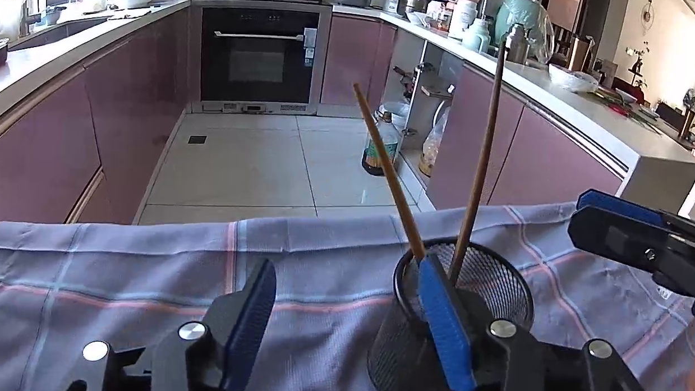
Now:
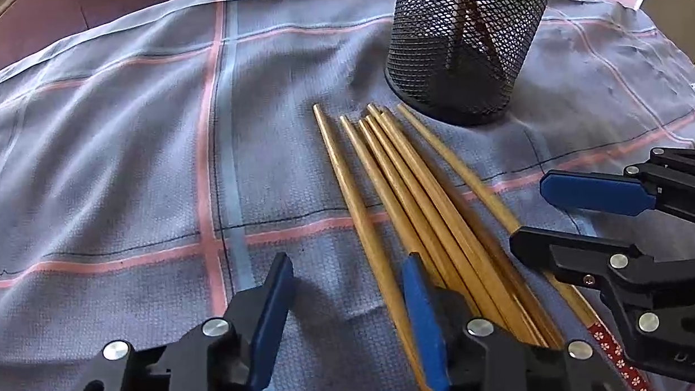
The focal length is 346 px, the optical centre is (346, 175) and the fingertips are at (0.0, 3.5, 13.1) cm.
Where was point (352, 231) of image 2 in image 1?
out of view
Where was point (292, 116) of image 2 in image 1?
out of view
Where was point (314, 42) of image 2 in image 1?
[311, 324]
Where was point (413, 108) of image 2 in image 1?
out of view
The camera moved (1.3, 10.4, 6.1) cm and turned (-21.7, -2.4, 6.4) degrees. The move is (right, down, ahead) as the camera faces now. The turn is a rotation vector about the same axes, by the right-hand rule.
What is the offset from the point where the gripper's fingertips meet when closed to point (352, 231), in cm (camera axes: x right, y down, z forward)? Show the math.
In image 1: out of view, so can't triangulate
Depth ≈ 13.6 cm
Right of the camera = (x - centre x) × depth / focal length = (352 - 346) × 13.6 / 346 = 0.2 cm
Down from the camera = (y - centre y) × depth / focal length = (231 - 175) × 13.6 / 346 = 2.2 cm
From the fingertips = (right, down, depth) - fingertips = (0.2, 2.2, 13.6) - (0.0, 3.5, 13.1) = (0.2, -1.3, 0.5) cm
Would closing now pinch that exact spot? maybe
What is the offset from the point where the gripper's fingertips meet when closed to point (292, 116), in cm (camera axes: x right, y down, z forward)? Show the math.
In image 1: out of view, so can't triangulate
Depth ≈ 17.2 cm
Right of the camera = (x - centre x) × depth / focal length = (292 - 346) × 17.2 / 346 = -2.7 cm
Down from the camera = (y - centre y) × depth / focal length = (116 - 175) × 17.2 / 346 = -2.9 cm
From the fingertips = (right, down, depth) - fingertips = (-2.7, -2.9, 17.2) - (0.0, 3.5, 13.1) = (-2.7, -6.4, 4.1) cm
Would closing now pinch that exact spot? no
